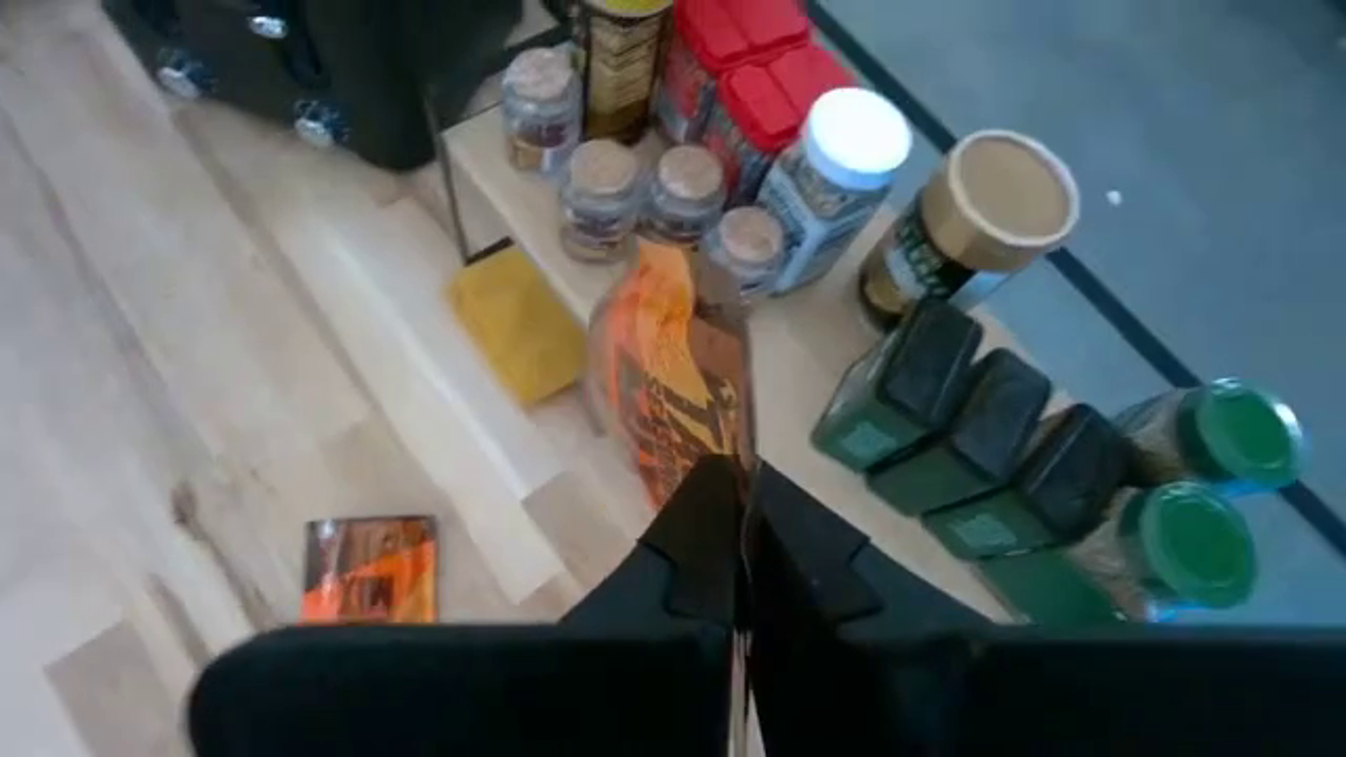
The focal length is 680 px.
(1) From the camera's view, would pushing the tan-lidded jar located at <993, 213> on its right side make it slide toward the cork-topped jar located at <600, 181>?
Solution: Yes
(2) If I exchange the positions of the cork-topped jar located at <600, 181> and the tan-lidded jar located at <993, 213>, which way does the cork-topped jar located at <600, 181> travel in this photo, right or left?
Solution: Right
